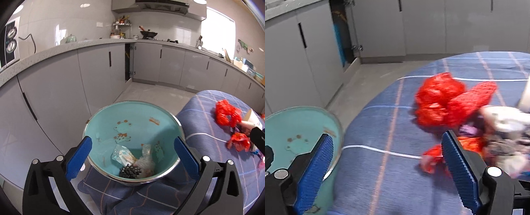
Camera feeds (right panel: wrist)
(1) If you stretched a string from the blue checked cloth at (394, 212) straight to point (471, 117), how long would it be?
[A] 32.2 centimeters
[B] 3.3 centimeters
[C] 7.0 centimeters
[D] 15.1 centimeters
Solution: D
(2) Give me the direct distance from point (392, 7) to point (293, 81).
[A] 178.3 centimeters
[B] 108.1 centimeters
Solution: B
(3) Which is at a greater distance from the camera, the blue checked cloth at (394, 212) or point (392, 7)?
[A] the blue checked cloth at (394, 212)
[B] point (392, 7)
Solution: B
